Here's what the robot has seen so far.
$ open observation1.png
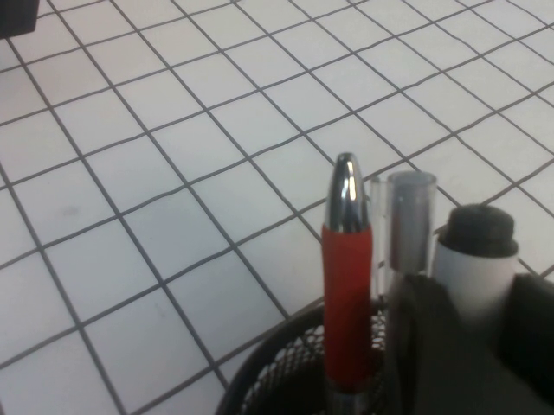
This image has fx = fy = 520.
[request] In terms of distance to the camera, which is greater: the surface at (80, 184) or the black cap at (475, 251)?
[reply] The surface at (80, 184).
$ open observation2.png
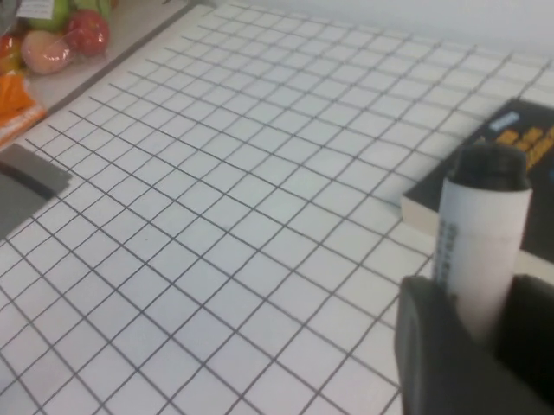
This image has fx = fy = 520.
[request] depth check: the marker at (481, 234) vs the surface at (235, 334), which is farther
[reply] The surface at (235, 334).
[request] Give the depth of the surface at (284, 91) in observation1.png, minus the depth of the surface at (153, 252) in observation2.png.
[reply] -20.7 cm.
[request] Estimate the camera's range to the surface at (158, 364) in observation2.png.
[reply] 45.4 cm.
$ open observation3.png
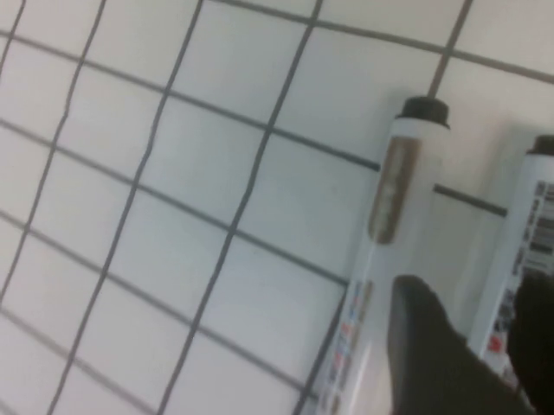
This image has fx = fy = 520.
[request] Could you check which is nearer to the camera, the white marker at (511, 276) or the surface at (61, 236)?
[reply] The white marker at (511, 276).
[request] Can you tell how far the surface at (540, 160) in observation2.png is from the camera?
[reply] 46.1 cm.
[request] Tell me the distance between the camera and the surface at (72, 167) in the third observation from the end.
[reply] 28.9 cm.
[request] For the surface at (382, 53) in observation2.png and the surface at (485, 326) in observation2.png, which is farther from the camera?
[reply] The surface at (382, 53) in observation2.png.
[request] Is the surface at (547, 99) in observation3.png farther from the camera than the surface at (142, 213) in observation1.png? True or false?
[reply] False.
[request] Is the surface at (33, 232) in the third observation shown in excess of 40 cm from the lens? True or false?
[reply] False.
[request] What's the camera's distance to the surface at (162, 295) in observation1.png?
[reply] 24.3 cm.
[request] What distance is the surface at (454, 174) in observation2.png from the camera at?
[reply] 11.3 cm.
